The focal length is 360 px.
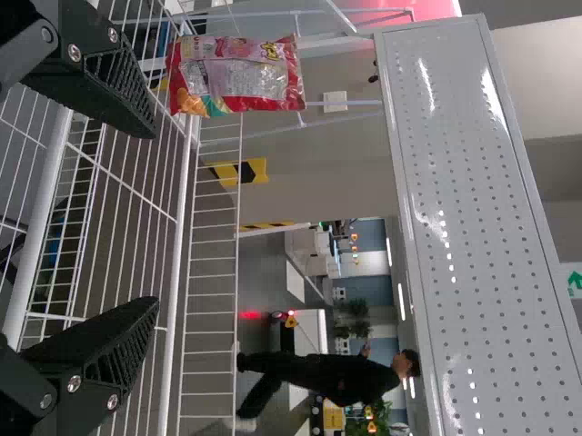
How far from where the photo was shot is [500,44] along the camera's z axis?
5.810 ft

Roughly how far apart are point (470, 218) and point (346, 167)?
1.26m

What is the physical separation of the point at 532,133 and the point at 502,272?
4.646ft

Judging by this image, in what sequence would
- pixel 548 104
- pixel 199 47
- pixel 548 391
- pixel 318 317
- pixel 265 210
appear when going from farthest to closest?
pixel 318 317
pixel 265 210
pixel 548 104
pixel 199 47
pixel 548 391

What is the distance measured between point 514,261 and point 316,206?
1714 millimetres

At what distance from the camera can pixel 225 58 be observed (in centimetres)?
57.2

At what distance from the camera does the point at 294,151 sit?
5.821 feet

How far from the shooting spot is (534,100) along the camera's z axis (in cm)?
162.6

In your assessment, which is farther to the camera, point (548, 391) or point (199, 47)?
point (199, 47)

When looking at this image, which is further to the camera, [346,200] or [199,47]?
[346,200]

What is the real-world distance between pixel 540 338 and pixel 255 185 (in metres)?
1.58

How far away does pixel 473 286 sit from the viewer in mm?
470

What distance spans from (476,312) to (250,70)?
19.03 inches

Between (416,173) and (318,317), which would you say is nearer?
(416,173)

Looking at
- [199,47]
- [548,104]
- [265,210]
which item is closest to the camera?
[199,47]

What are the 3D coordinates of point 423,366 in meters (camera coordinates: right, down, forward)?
(0.160, 0.188, 0.443)

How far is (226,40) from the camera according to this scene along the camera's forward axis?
596mm

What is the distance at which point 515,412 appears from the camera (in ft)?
1.36

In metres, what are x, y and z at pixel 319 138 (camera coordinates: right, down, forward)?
(0.121, -0.383, 1.770)

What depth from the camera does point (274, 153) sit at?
1.79 m

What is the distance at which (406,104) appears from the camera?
582 millimetres

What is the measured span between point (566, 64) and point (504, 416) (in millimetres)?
1869

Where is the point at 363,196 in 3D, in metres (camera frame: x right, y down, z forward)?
(0.390, -0.110, 2.053)
